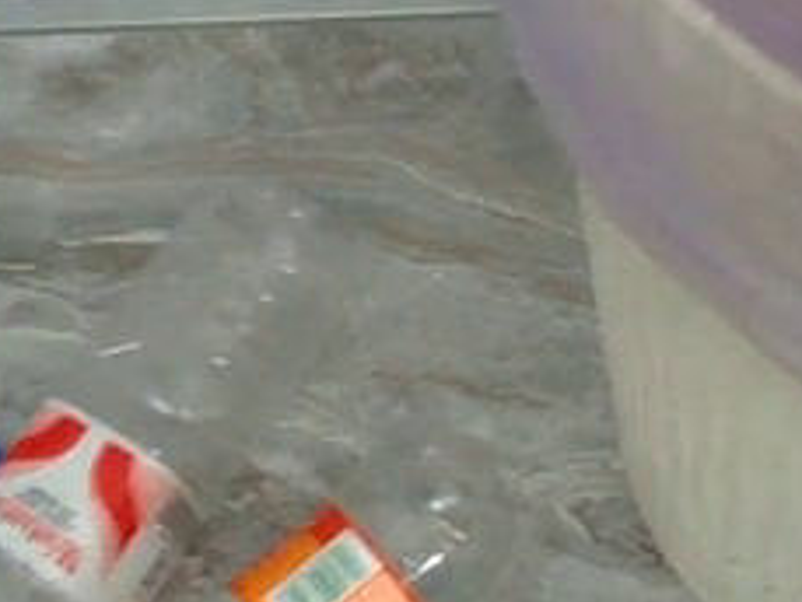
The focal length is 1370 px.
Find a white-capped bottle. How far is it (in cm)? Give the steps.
Pixel: (61, 554)
Endpoints: (21, 435), (184, 551)
Size in the image = √((184 - 21)² + (551 - 435)²) = 200 px
True size ≈ 6.5 cm
Distance = focal length · true size / size in the image = 1370 · 6.5 / 200 = 44.5 cm
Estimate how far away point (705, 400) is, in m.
0.287
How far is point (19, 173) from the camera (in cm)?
58.6
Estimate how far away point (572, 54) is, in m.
0.212
